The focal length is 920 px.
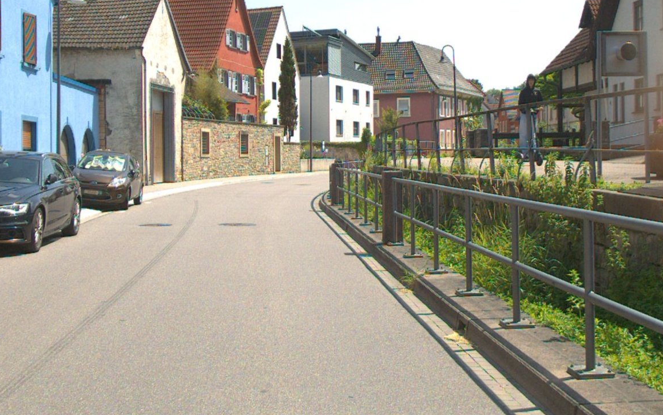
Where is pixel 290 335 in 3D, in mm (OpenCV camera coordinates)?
(-352, 1040, 7998)

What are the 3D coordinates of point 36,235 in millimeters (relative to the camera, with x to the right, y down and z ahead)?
(-4452, 406, 13869)

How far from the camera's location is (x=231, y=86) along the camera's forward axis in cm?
5693

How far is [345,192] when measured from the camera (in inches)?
932

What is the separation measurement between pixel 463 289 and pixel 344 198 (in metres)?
14.3

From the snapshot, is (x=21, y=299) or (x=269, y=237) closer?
(x=21, y=299)

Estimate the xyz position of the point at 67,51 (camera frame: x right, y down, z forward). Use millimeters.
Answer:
(-11011, -6187, 37834)

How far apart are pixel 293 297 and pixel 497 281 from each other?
219 centimetres

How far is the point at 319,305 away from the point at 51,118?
23.1 metres

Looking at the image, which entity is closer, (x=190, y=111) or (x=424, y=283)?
(x=424, y=283)

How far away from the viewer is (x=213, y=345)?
751 centimetres

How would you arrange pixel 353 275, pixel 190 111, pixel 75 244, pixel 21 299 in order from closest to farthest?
pixel 21 299 < pixel 353 275 < pixel 75 244 < pixel 190 111

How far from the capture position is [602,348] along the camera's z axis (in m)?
6.98

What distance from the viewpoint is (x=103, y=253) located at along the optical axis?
46.2ft

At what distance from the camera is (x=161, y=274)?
38.4ft

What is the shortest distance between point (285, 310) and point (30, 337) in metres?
2.55

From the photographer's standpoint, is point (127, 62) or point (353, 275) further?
point (127, 62)

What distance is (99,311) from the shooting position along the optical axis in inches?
358

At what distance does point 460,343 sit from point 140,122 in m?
32.0

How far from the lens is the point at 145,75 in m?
38.4

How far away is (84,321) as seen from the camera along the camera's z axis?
849 centimetres

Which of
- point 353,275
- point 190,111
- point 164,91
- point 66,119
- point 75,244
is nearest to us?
point 353,275

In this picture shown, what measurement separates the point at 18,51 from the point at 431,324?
2133 cm
